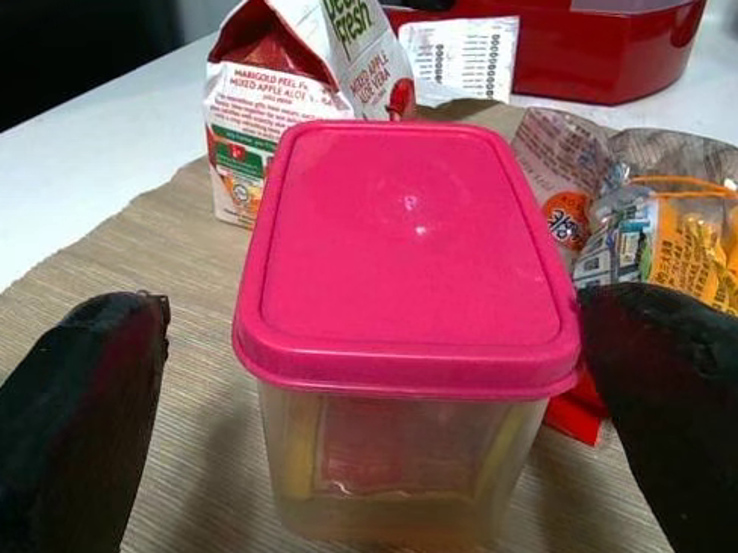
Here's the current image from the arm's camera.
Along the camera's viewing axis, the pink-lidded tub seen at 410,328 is 4.1 inches out.
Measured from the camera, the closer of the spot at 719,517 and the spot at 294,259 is the spot at 719,517.
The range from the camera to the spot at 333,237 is 4.9 inches.
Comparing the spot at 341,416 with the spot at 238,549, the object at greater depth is the spot at 238,549.
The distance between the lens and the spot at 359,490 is 5.1 inches.
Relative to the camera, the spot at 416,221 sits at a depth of 5.1 inches.
